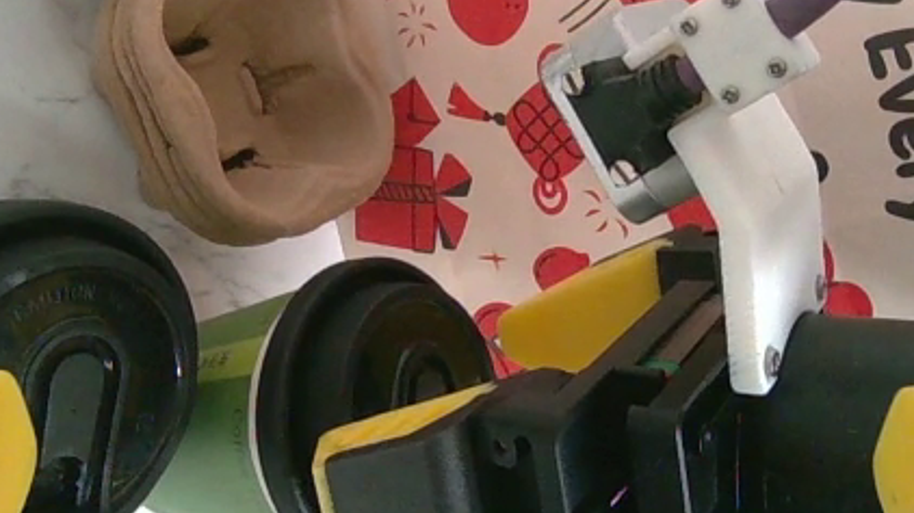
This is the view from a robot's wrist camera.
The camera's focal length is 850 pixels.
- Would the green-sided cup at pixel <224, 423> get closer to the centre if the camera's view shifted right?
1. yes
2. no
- 2.
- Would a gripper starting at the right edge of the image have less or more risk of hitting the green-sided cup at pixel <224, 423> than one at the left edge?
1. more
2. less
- 2.
